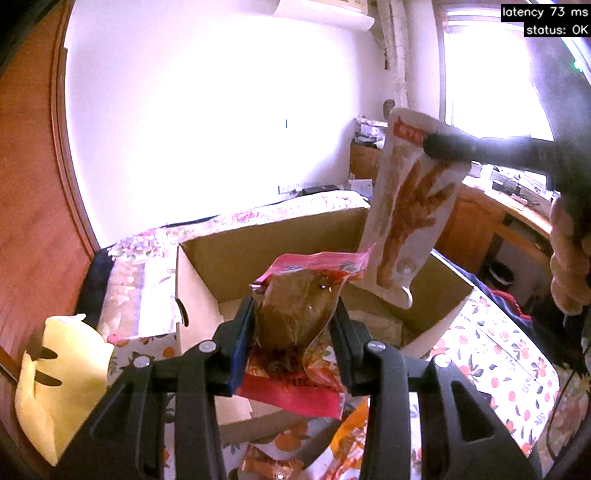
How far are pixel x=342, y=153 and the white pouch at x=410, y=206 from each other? About 2.14 metres apart.
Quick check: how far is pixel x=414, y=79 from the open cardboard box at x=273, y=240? 2.15 metres
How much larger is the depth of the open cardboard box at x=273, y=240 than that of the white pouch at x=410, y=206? 0.17 metres more distance.
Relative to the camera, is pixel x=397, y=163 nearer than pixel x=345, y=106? Yes.
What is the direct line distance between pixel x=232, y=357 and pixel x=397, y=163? Estimated: 0.17 metres.
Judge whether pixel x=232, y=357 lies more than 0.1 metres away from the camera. No.
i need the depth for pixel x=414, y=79 It's about 1.41 metres away.
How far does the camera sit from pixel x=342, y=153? The depth is 2.07 metres.
